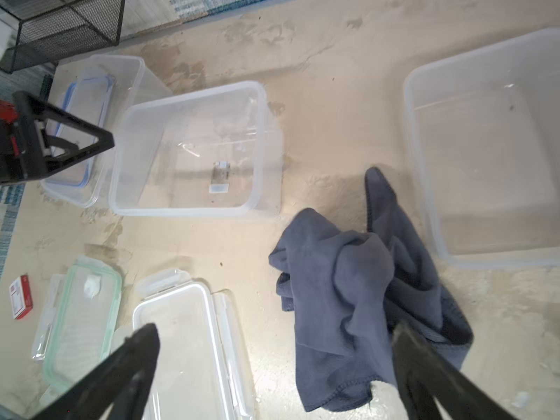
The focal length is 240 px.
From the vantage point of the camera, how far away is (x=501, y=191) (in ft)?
0.919

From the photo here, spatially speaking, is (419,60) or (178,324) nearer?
(419,60)

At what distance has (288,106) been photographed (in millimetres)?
391

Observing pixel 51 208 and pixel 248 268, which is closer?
pixel 248 268

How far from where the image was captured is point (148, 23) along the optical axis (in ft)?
1.747

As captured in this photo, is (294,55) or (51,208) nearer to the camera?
(294,55)

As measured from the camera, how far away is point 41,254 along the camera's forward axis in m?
0.506

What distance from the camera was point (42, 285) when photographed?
0.485 m

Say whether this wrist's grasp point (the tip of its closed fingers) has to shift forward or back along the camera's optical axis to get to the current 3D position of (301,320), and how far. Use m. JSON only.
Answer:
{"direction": "forward", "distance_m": 0.168}

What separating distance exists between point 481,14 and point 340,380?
0.477m

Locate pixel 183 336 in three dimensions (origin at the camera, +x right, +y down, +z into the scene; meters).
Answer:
(-0.149, 0.181, 0.363)

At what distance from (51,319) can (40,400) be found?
0.126 metres

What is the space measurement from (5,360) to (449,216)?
0.822m

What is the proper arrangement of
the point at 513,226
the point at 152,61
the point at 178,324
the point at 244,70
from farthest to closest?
1. the point at 152,61
2. the point at 244,70
3. the point at 178,324
4. the point at 513,226

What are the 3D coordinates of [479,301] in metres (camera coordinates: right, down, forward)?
(0.222, 0.095, 0.268)

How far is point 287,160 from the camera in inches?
14.61

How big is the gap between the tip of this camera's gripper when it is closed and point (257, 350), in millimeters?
267

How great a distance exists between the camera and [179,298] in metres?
0.379

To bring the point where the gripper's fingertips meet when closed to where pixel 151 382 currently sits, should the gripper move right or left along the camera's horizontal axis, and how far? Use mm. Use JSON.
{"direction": "left", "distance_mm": 48}

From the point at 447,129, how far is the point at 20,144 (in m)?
0.470

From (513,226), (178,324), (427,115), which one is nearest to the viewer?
(513,226)

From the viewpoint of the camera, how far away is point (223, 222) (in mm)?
384

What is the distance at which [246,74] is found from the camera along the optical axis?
432 millimetres

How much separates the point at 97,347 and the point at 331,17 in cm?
65.9

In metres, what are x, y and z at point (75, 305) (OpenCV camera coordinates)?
(-0.389, 0.169, 0.443)

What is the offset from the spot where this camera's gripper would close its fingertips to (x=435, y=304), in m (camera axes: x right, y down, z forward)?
(0.160, 0.041, 0.151)

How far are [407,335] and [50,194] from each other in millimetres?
724
